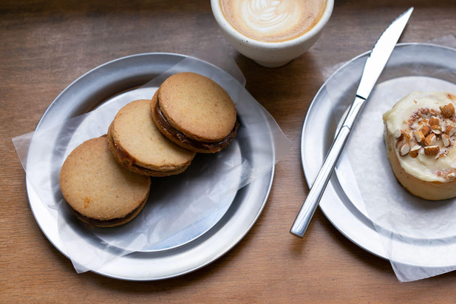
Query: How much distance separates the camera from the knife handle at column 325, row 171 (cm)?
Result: About 53.5cm.
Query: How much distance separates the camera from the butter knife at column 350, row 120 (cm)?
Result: About 56.2cm.
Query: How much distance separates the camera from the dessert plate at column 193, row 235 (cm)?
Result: About 52.9cm.
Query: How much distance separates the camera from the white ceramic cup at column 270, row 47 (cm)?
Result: About 53.0cm.
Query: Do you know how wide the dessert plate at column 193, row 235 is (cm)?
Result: About 19.4cm.
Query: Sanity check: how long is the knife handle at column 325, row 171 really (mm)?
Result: About 125mm.
